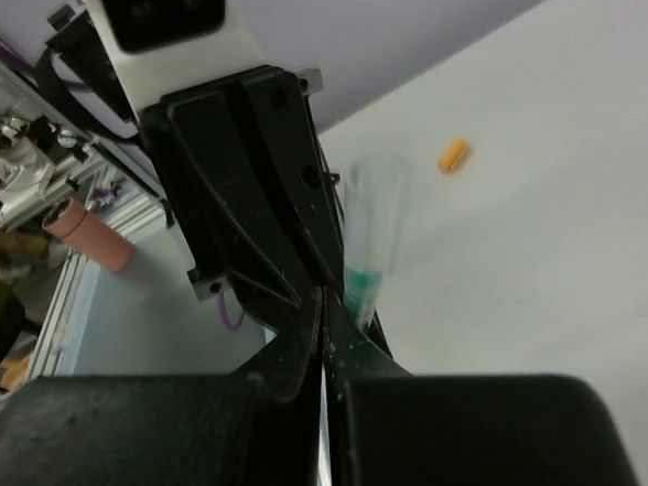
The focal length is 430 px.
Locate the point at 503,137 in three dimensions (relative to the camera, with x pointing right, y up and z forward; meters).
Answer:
(0.210, 0.124, 0.500)

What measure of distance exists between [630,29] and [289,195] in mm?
554

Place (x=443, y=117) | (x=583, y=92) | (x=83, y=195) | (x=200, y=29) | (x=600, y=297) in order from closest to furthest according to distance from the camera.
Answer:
(x=200, y=29), (x=600, y=297), (x=583, y=92), (x=443, y=117), (x=83, y=195)

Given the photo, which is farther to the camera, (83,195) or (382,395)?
(83,195)

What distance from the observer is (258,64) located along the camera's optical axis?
18.1cm

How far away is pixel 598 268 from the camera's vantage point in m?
0.360

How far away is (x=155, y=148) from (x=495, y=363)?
0.315m

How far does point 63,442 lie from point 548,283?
1.327ft

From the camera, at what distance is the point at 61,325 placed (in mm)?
748

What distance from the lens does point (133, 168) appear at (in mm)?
722

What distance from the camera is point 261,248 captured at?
16.2 cm

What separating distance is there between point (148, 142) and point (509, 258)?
34.7 centimetres

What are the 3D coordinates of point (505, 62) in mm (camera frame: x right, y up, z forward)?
(246, 246, 575)

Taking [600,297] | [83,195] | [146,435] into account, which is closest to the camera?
[146,435]

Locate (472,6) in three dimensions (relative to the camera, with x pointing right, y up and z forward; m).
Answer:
(0.230, 0.368, 0.655)

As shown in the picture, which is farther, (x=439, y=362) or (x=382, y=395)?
(x=439, y=362)

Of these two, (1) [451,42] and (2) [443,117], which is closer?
(2) [443,117]

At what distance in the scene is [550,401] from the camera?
0.033m

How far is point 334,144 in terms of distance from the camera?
26.01 inches

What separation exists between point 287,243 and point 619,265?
1.053 ft

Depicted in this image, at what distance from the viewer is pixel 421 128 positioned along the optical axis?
581mm

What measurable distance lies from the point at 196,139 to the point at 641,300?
1.150ft

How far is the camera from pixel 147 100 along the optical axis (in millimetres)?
169
